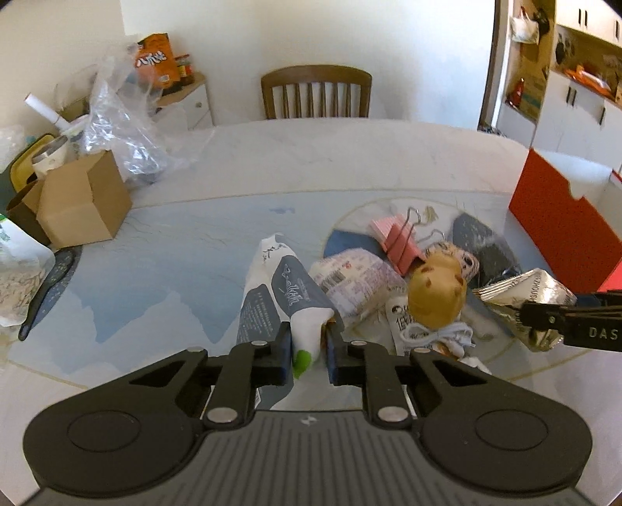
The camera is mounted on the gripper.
[request] How far is the spot at column 228, row 301 from me, looking through this camera? Give it in meters.
[reply] It's about 0.280 m away.
[request] I'd like the distance from the camera to the spot at column 526, row 173. Give it in meters.
[reply] 0.315 m.
[request] Is the spot at column 464, row 130 nearer to the point the photo was taken from than the spot at column 496, row 277?
[reply] No.
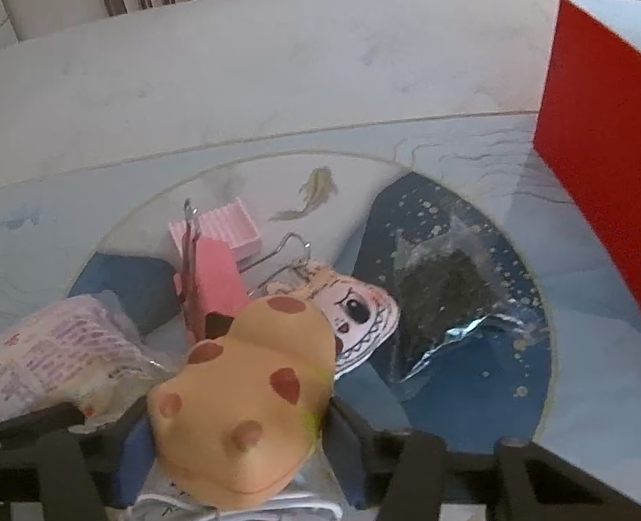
[request] How far is the spot at column 619, row 308 from me, looking through this camera? Give it in meters.
[reply] It's about 0.242 m away.
[request] I'd like the distance from the camera to the spot at column 31, row 486. Give it in meters.
[reply] 0.075 m.
[request] Is the spot at column 597, row 154 nearer to the point the photo was taken from than the spot at column 321, row 8?
[reply] Yes.
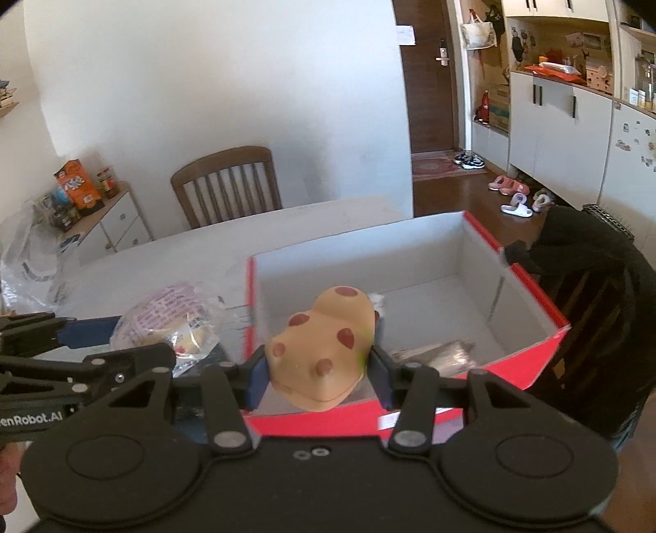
[request] How far is the spot at column 130, row 342 from me, looking through this camera? Give it in meters.
[reply] It's about 0.140 m away.
[request] I'd like the distance from the camera to the spot at column 193, row 197. Give it in meters.
[reply] 1.244 m.
[request] Is the spot at column 416, row 213 nearer to the point the photo was taken from than the spot at column 237, row 155?
[reply] No.
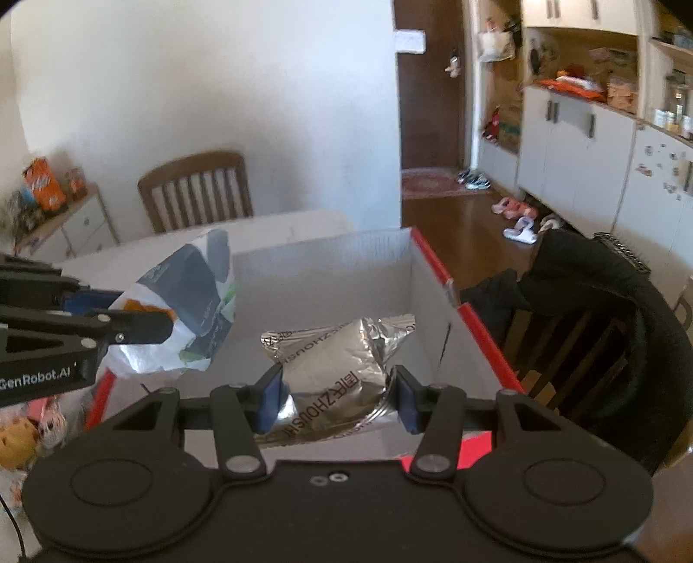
[request] How far is the spot at column 350, row 120 from me, looking through this camera? Give it in meters.
[reply] It's about 1.085 m away.
[request] I'd like the distance from the camera to the spot at column 408, row 69. Give it in meters.
[reply] 2.198 m.
[request] Is the spot at column 260, row 352 nearer to the point the photo was taken from than the spot at column 188, row 114?
[reply] Yes.
